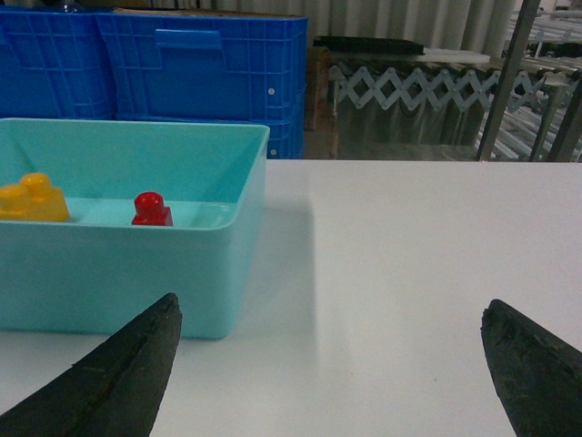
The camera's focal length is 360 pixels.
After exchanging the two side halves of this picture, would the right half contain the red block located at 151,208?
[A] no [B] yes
[B] yes
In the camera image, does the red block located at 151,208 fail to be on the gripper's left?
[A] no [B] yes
[A] no
